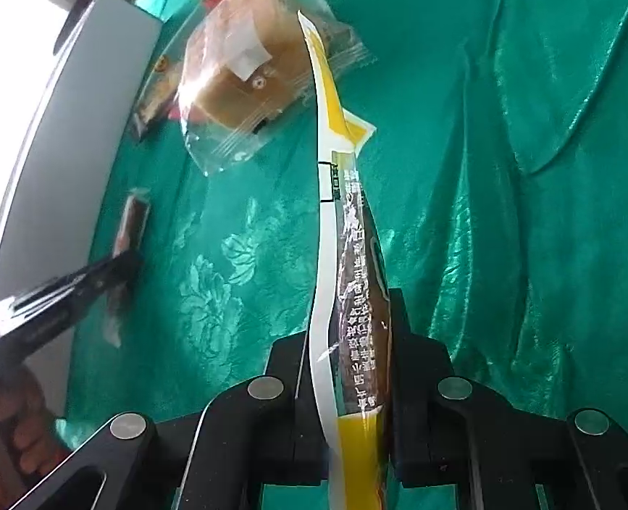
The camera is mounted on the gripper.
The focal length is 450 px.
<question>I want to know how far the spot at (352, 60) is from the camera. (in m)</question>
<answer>It's about 0.190 metres away.</answer>
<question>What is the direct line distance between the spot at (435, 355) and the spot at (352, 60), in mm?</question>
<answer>Approximately 148 millimetres.</answer>
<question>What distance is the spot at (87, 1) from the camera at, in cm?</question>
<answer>About 142.1 centimetres from the camera.</answer>
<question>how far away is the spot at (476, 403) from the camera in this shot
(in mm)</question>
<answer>It's 76 millimetres away.</answer>
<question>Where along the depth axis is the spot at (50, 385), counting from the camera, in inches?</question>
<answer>Roughly 15.2 inches from the viewpoint.</answer>
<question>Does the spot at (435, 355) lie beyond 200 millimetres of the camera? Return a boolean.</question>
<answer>False</answer>
